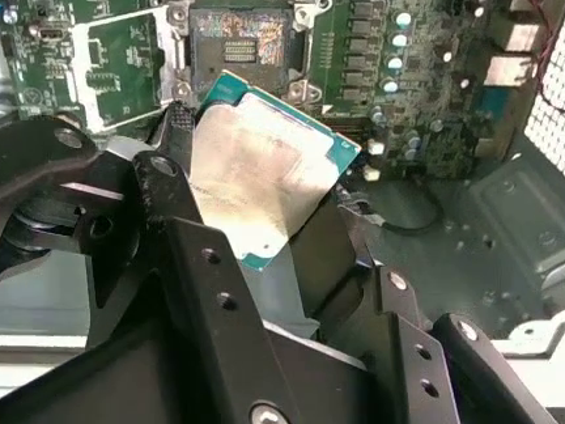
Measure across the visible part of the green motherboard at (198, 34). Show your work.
Physical size ≈ 29.1 cm
Edges: (3, 34), (521, 34)
Size in pixels = 521 − 3 = 518 px
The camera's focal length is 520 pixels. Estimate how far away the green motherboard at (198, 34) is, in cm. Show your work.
Depth = focal length × physical size / size in pixels = 520 × 29.1 / 518 = 29.2 cm
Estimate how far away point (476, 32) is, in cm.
30.0
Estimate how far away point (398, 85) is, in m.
0.320
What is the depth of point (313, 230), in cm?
14.7
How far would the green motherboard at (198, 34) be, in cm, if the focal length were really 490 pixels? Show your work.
Depth = focal length × physical size / size in pixels = 490 × 29.1 / 518 = 27.5 cm
